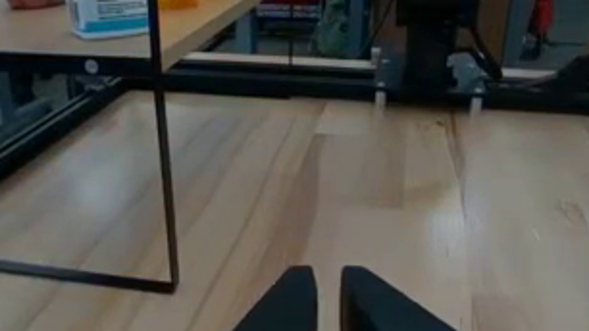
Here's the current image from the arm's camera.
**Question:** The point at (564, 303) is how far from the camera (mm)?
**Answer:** 385mm

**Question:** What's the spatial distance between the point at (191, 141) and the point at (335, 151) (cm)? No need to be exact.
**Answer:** 14cm

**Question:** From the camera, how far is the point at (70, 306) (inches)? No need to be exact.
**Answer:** 15in

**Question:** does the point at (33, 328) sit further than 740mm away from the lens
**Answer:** no

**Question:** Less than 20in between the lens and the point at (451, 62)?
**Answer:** no

